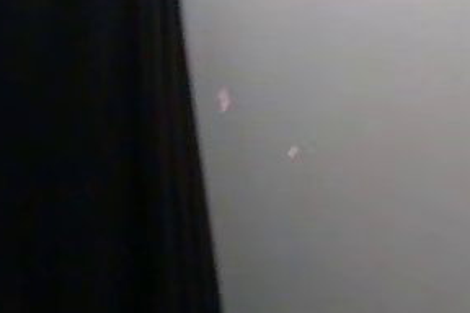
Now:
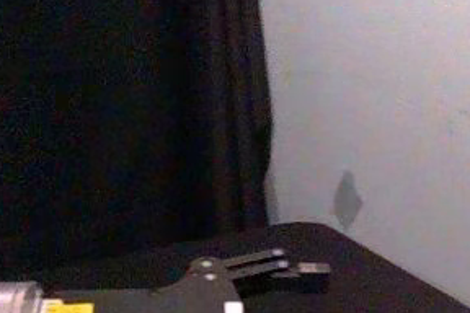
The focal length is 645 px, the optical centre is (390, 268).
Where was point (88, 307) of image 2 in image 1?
out of view
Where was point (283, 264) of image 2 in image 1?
out of view
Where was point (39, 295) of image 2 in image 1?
out of view
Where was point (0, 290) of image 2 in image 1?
out of view
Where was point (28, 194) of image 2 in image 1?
out of view
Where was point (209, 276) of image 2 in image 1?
out of view
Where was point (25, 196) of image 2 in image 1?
out of view
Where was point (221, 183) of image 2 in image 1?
out of view
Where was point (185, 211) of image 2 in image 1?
out of view
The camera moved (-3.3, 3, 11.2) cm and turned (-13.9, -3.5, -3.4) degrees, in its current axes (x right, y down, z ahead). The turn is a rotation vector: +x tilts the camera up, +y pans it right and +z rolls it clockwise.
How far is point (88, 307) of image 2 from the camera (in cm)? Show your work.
Match in image 1: out of view, so can't triangulate
Depth ~ 31.6 cm
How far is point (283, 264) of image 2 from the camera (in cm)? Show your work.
Match in image 1: out of view, so can't triangulate
Depth ~ 36.2 cm
